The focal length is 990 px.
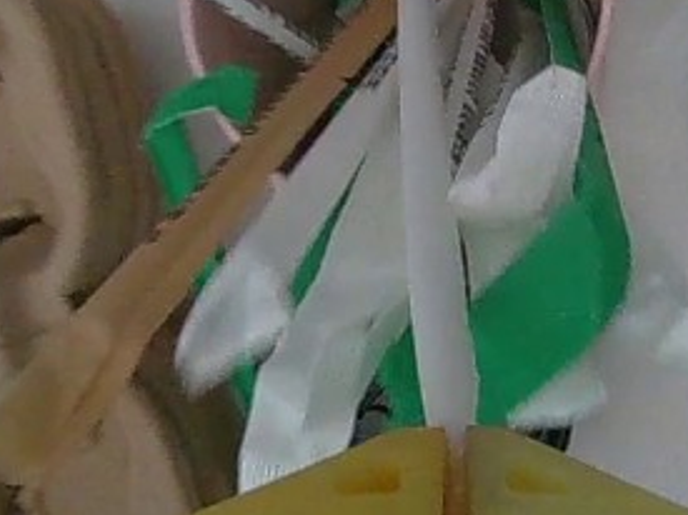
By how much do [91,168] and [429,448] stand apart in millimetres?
193

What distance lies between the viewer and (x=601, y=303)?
11.4 centimetres

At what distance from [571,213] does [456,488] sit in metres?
0.049

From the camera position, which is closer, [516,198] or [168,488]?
[516,198]

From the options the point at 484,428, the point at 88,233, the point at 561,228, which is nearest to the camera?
the point at 484,428

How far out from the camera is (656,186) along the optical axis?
304 mm

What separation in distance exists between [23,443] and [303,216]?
0.053 meters

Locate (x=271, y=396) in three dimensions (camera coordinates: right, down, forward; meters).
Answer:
(-0.009, 0.018, 0.136)

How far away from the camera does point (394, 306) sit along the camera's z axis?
135mm

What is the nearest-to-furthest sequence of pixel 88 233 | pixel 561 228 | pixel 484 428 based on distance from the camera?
1. pixel 484 428
2. pixel 561 228
3. pixel 88 233

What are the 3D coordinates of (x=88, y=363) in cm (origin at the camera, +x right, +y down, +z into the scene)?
(-3.9, 1.6, 16.1)

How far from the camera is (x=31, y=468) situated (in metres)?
0.155

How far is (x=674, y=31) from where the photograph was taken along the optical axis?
0.299 meters

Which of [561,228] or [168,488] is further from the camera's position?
[168,488]

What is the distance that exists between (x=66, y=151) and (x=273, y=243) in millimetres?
130

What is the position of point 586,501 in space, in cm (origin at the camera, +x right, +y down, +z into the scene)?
(1.9, 1.9, 7.7)

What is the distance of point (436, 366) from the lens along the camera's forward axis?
10.6 centimetres

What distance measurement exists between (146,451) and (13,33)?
0.113 m

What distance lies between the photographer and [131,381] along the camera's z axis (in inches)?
10.36

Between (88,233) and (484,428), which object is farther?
(88,233)

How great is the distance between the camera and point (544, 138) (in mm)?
123

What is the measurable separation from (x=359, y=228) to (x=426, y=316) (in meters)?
0.034

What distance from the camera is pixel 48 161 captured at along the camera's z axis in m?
0.262
